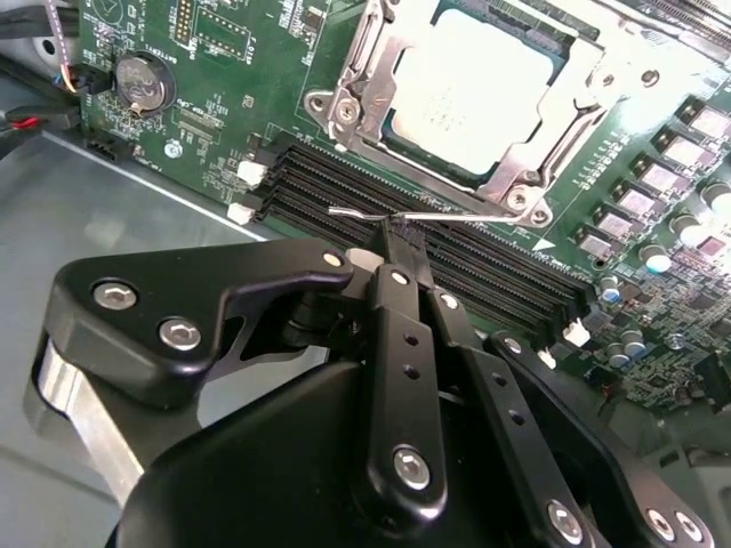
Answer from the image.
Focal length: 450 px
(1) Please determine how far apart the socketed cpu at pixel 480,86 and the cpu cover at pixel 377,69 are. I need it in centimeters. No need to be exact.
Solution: 3 centimeters
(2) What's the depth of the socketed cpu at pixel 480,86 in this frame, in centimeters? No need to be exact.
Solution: 14 centimeters
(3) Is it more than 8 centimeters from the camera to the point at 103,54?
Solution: Yes
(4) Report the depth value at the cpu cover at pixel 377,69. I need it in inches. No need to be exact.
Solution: 6 inches
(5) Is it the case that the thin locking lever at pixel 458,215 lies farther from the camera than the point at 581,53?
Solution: Yes
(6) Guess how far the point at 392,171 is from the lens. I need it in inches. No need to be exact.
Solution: 7 inches
